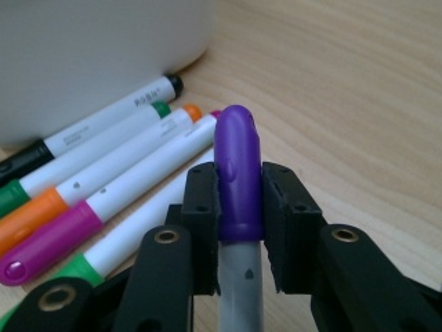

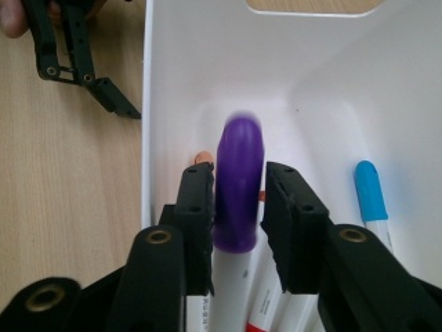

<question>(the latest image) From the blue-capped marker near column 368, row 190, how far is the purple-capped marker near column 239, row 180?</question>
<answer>16.7cm</answer>
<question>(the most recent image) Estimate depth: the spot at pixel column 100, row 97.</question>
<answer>20.8cm</answer>
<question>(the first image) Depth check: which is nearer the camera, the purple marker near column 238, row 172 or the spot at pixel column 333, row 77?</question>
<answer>The purple marker near column 238, row 172</answer>
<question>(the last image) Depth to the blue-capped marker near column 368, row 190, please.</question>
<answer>22.6cm</answer>
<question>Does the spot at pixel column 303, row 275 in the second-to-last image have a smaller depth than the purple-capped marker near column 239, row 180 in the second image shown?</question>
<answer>Yes</answer>
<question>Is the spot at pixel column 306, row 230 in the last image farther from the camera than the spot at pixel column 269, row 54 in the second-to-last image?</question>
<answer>No</answer>
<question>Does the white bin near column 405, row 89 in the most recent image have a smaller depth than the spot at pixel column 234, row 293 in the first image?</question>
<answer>No</answer>
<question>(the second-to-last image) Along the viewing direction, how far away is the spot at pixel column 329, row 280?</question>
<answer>6.3cm</answer>
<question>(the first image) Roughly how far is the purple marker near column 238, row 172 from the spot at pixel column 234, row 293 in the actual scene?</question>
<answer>3.5cm</answer>
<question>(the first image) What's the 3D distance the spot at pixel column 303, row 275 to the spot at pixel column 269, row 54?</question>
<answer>18.2cm</answer>
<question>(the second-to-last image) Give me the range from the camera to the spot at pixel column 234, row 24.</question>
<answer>24.2cm</answer>
